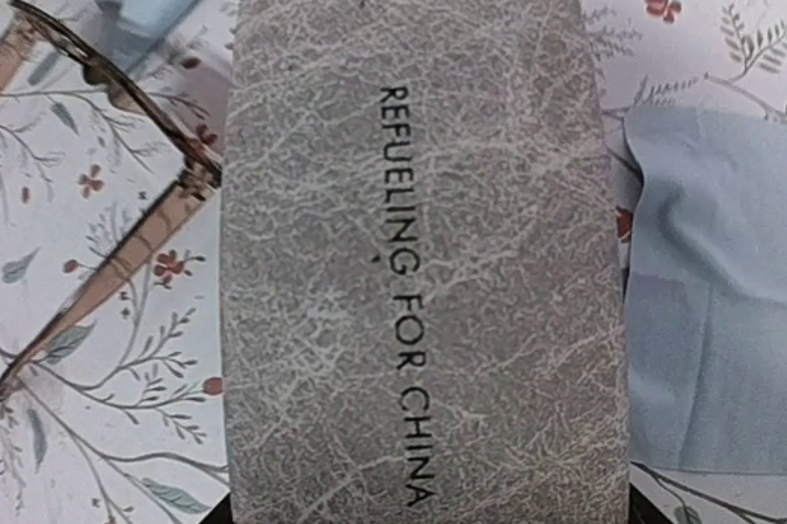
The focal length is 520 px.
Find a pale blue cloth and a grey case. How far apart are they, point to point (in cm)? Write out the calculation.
Pale blue cloth: at (766, 304), depth ~ 15.5 cm
Grey case: at (420, 281), depth ~ 7.2 cm
Offset across the image ~ 12.2 cm
Depth offset = 15.5 - 7.2 = 8.3 cm
Distance = sqrt(offset across the image**2 + depth offset**2) = sqrt(12.2**2 + 8.3**2) = 14.8 cm
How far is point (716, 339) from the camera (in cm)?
15.4
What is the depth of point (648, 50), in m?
0.178
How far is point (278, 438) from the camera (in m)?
0.069
